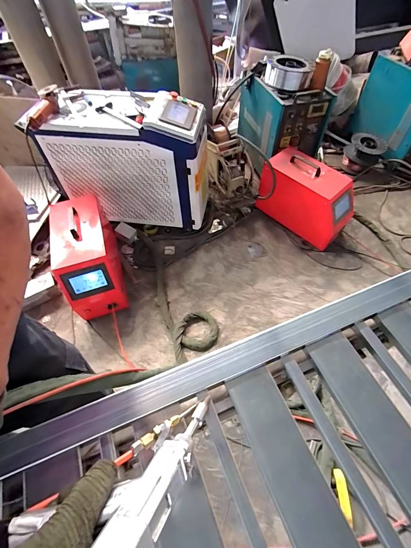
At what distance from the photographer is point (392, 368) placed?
1.535 ft

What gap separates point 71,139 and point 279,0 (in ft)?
6.23

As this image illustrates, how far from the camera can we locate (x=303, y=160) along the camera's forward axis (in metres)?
1.61

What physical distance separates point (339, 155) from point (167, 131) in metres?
1.66

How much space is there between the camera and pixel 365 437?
1.340 ft

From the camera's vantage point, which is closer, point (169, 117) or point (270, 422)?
point (270, 422)

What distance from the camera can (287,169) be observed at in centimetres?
158.8

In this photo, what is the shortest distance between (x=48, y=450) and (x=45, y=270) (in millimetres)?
1287

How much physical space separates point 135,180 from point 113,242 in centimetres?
43.9

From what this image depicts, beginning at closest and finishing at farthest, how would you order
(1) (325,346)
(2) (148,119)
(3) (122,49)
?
(1) (325,346) → (2) (148,119) → (3) (122,49)

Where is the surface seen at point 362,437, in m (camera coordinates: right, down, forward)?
(0.243, 0.252, 0.410)

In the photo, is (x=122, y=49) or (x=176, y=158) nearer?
(x=176, y=158)

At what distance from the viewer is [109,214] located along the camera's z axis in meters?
1.70

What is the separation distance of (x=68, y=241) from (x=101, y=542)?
1.33 metres

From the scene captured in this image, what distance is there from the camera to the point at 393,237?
174.1cm

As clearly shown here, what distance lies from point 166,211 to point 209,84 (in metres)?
1.02

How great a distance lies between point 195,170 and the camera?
4.476ft

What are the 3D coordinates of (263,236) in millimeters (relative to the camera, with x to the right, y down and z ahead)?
(393, -253, 1809)

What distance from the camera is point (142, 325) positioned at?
142.8 centimetres

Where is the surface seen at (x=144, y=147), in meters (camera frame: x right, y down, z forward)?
(-0.294, -0.607, 1.279)

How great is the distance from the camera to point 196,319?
4.682 feet

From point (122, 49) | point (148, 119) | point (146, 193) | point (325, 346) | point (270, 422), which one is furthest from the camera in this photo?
point (122, 49)

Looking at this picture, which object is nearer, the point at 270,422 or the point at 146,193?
the point at 270,422
